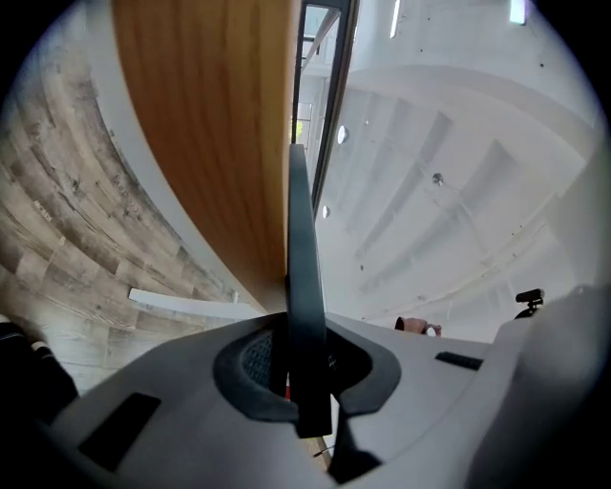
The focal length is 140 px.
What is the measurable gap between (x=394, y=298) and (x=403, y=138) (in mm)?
4547

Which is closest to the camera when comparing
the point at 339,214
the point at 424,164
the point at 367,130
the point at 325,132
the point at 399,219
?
the point at 325,132

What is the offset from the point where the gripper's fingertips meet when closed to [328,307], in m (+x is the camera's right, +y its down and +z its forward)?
(1.090, 2.790, 5.996)

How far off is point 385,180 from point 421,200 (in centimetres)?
164.9

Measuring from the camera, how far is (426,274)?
2.649 m

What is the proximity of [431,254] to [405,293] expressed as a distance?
1272mm

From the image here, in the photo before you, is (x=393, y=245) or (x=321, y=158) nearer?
(x=321, y=158)

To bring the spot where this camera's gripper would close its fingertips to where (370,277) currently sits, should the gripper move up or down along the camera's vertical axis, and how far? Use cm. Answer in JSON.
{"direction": "down", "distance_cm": 120.0}

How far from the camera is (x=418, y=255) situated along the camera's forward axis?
2.923m

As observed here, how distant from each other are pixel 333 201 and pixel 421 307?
270.80 inches

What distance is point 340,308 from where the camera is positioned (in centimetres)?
588.6

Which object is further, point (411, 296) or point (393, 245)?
point (393, 245)

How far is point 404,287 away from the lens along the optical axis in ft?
10.845

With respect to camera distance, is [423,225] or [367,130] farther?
[367,130]

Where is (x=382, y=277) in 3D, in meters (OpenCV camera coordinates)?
(2.541, 1.113, 4.327)

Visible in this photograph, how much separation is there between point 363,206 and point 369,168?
1.501m

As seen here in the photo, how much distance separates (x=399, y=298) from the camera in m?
3.417

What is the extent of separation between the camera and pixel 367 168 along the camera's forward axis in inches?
195.91

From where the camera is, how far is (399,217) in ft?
11.922

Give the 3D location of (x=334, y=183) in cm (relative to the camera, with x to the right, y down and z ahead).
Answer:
(191.0, -374.5, 864.7)

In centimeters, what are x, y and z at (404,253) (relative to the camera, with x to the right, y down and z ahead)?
(266.4, 27.4, 341.7)

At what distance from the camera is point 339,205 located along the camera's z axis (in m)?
7.517

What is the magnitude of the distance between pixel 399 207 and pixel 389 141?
218.1 cm

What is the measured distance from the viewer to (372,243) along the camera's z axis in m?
4.969

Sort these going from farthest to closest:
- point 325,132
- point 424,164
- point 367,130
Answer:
point 367,130
point 424,164
point 325,132

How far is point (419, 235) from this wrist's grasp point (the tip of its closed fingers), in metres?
3.923
